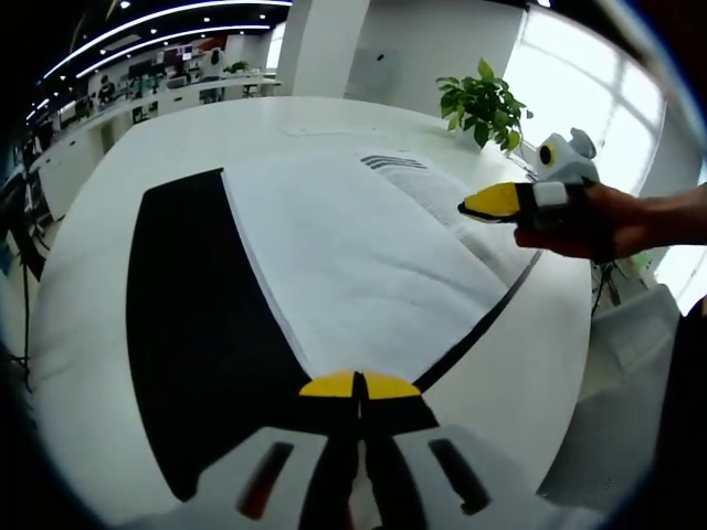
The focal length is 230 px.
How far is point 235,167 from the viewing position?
256mm

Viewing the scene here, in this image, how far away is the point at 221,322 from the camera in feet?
0.410

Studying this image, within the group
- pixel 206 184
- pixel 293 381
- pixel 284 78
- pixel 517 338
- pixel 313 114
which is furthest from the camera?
pixel 284 78

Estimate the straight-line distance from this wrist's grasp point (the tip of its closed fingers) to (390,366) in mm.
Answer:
21

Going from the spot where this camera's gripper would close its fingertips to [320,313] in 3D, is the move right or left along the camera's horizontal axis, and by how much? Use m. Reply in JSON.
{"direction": "left", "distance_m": 0.026}

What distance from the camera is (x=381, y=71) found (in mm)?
2369

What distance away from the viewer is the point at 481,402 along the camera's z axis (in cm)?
12.2

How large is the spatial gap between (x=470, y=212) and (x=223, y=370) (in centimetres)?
22.1

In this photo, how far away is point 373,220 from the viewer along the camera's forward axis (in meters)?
0.220

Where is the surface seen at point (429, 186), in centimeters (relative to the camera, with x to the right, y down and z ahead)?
(10.2, -11.2, 30.6)

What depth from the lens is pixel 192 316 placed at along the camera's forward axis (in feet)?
0.398

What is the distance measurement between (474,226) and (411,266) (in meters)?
0.129

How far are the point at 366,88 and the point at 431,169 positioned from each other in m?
3.331

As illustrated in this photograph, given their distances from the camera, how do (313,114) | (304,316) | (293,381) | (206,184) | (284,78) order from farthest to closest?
(284,78) > (313,114) > (206,184) > (304,316) > (293,381)

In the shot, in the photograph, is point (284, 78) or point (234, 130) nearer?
point (234, 130)

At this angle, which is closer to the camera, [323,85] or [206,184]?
[206,184]

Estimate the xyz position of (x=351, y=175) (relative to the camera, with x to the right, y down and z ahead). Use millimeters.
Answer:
(-6, -113, 278)

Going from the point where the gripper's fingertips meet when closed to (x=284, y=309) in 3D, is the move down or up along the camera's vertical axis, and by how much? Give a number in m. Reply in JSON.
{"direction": "up", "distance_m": 0.030}

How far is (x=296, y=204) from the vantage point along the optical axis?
8.55 inches

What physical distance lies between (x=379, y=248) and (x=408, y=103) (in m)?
3.057

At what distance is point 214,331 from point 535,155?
2.649 metres

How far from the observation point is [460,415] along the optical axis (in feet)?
0.377

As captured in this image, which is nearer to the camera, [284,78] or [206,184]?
[206,184]

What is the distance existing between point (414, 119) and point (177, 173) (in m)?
0.978

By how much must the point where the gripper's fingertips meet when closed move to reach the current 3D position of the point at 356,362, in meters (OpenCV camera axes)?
(-0.004, -0.002, 0.011)

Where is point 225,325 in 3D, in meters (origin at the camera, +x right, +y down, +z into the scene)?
(-0.081, 0.037, 0.125)

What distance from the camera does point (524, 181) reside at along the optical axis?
2.194 feet
